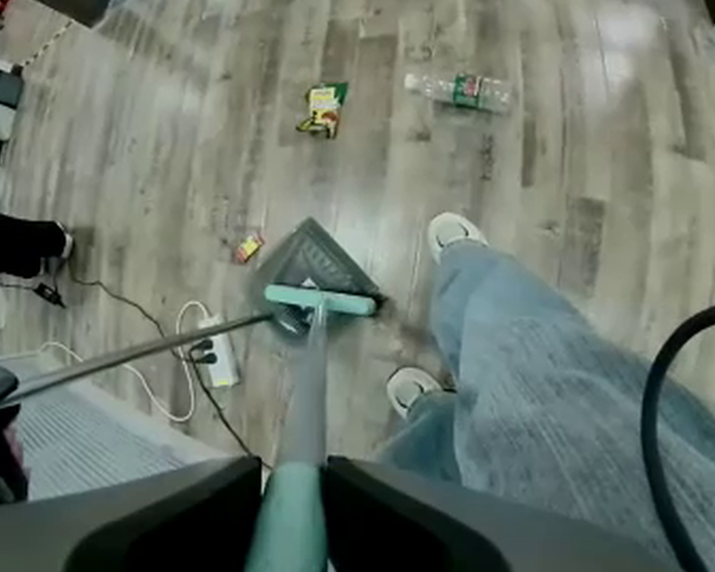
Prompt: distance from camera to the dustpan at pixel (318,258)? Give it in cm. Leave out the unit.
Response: 82.7

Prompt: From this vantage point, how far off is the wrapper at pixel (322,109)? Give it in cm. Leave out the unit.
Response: 80.3

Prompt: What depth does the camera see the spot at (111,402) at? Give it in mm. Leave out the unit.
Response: 1047

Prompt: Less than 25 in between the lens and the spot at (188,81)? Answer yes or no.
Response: no

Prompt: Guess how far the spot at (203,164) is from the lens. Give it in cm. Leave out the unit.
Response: 94.2

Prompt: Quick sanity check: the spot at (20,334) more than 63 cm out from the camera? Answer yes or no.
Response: yes

